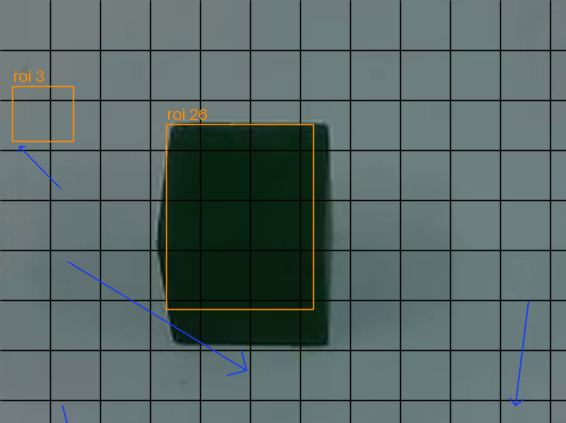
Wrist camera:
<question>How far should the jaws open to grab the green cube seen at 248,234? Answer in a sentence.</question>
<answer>The green cube seen at 248,234 measures 49 millimeters across.</answer>
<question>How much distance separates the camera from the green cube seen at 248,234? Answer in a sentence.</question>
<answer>From the look of it, the green cube seen at 248,234 is 428 millimeters from the camera.</answer>
